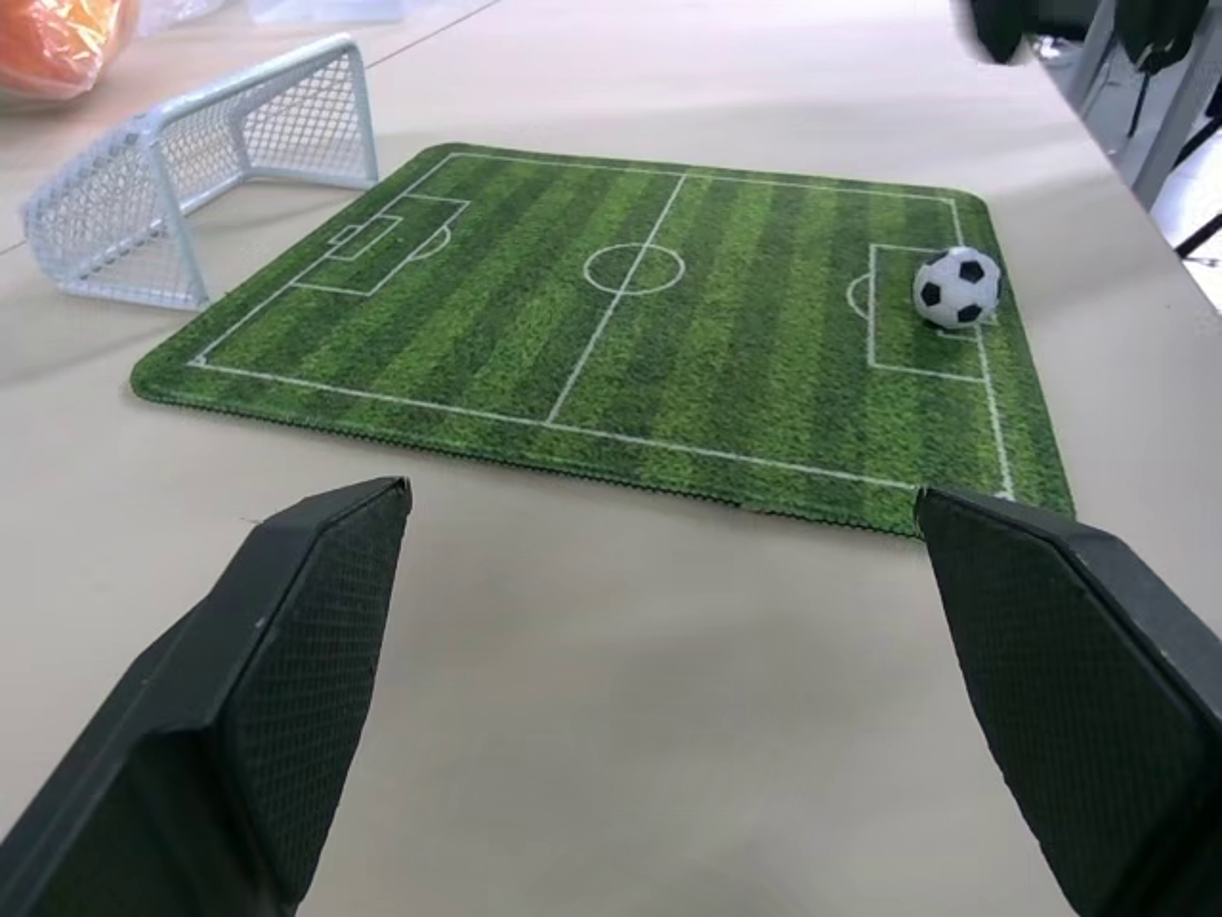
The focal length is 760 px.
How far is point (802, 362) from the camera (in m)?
0.199
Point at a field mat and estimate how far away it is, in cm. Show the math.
Position in the image: (631, 325)
Edges: (238, 286), (1035, 375)
Size in the image = √((1035 - 238)² + (375 - 286)²) = 802 px
Real size ≈ 23.4 cm
Depth = focal length × real size / size in the image = 760 × 23.4 / 802 = 22.2 cm
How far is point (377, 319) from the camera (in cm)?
21.8
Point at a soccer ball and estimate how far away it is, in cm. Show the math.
Position in the image: (953, 287)
Edges: (957, 247), (957, 329)
Size in the image = 329 - 247 = 82 px
Real size ≈ 2.3 cm
Depth = focal length × real size / size in the image = 760 × 2.3 / 82 = 21.3 cm
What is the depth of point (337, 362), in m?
0.201
